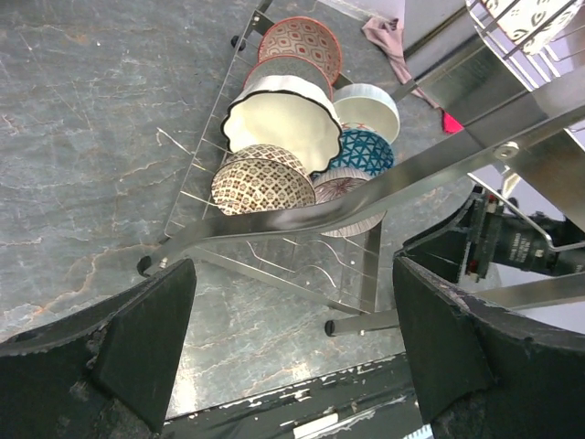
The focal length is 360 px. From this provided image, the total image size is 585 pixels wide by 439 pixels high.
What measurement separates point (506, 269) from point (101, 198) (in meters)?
0.855

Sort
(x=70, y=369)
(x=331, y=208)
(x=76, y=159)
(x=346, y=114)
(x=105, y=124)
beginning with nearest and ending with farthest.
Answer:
1. (x=70, y=369)
2. (x=331, y=208)
3. (x=76, y=159)
4. (x=105, y=124)
5. (x=346, y=114)

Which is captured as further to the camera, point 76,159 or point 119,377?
point 76,159

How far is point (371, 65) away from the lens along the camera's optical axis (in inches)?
30.62

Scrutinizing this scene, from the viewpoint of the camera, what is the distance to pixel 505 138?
0.147 meters

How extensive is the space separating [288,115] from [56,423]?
38.8 cm

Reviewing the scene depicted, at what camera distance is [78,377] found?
6.9cm

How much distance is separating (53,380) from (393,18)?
0.975 metres

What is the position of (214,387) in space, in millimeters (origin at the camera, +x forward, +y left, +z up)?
(391, 92, -186)

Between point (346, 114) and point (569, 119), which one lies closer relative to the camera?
point (569, 119)

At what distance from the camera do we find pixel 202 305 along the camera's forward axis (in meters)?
0.411

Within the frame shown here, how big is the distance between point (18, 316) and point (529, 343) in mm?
389

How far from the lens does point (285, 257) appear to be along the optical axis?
49.7cm

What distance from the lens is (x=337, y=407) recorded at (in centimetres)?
47.2

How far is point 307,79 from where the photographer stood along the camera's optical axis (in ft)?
1.374

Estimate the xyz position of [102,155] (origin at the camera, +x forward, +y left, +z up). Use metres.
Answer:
(0.397, 0.219, 0.071)

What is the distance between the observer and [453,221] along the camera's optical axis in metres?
0.383
